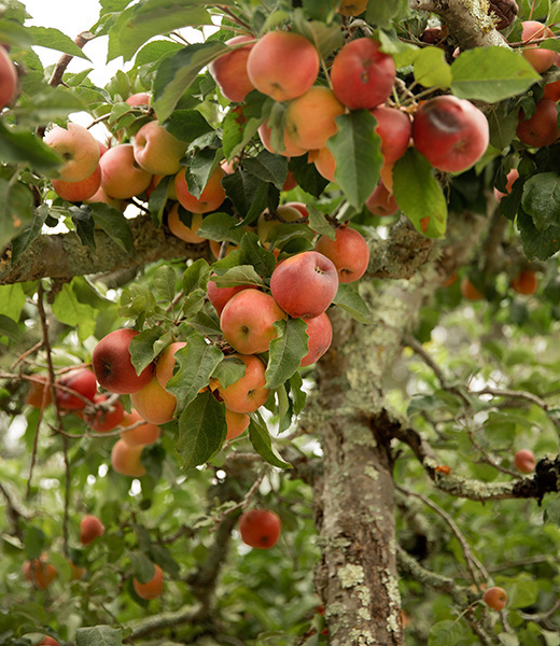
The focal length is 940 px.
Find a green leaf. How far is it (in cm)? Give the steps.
Location: (357, 155)
Edges: (354, 110), (358, 208)
Span in the image = sqrt((358 - 354)**2 + (208 - 110)**2) = 98 px
True span ~ 9.3 cm
Depth = focal length * true span / span in the image = 940 * 9.3 / 98 = 89.2 cm
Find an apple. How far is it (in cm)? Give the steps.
Location: (282, 65)
Edges: (247, 66), (318, 65)
Span in the image = sqrt((318 - 247)**2 + (66 - 65)**2) = 71 px
True span ~ 6.8 cm
Depth = focal length * true span / span in the image = 940 * 6.8 / 71 = 90.0 cm
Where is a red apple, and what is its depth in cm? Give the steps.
Location: (362, 74)
Edges: (361, 108), (364, 38)
Span in the image = sqrt((364 - 361)**2 + (108 - 38)**2) = 70 px
True span ~ 6.7 cm
Depth = focal length * true span / span in the image = 940 * 6.7 / 70 = 90.0 cm
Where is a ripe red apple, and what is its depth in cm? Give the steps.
Location: (450, 132)
Edges: (419, 106), (478, 158)
Span in the image = sqrt((478 - 419)**2 + (158 - 106)**2) = 79 px
True span ~ 7.8 cm
Depth = focal length * true span / span in the image = 940 * 7.8 / 79 = 92.8 cm
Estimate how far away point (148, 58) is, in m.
1.167
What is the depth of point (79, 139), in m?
1.185
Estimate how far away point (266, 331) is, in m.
1.007
